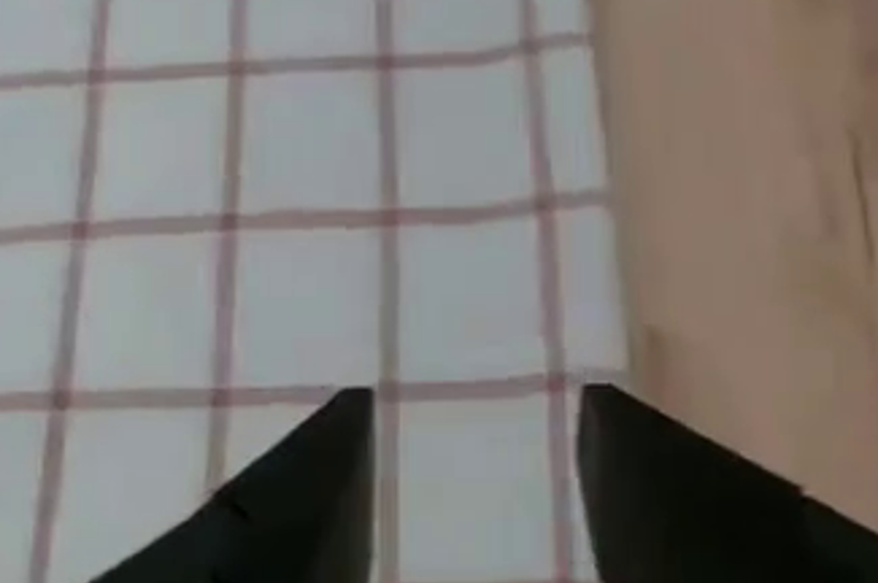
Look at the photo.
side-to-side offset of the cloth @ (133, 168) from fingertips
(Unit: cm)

left: 11.6 cm

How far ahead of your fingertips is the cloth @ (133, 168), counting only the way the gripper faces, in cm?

23.3 cm

